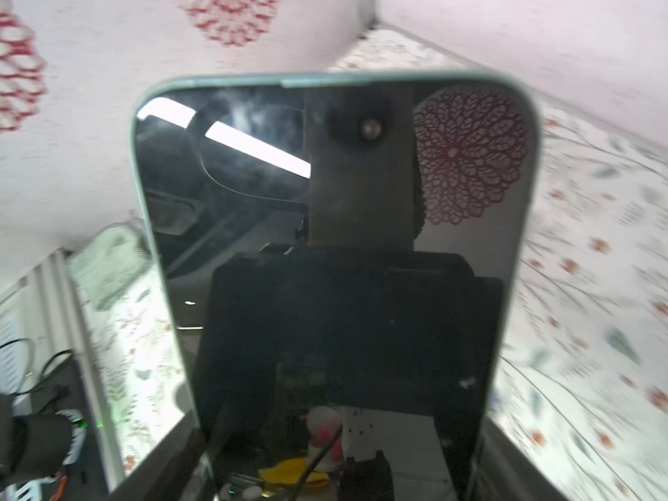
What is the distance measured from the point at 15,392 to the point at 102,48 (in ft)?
1.56

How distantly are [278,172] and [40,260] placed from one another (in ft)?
2.29

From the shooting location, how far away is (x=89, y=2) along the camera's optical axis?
0.38 meters

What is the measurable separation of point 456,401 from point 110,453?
462mm

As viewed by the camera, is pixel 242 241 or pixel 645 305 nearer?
pixel 242 241

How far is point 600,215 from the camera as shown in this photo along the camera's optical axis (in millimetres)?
341

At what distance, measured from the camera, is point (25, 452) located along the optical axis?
0.31 m

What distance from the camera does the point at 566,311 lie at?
0.31 m

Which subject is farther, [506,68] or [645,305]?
[506,68]

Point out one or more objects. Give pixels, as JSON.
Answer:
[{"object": "phone", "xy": [330, 204]}]

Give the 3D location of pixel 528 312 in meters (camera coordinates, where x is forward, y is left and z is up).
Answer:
(0.320, -0.211, -0.062)

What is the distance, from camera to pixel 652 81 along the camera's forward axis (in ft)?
1.15

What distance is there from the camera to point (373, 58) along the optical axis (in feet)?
1.78

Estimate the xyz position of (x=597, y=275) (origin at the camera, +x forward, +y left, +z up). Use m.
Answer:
(0.317, -0.285, -0.025)

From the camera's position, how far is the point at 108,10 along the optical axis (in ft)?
1.29

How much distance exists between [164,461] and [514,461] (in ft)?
0.26

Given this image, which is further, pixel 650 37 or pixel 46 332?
pixel 46 332

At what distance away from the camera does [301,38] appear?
22.60 inches
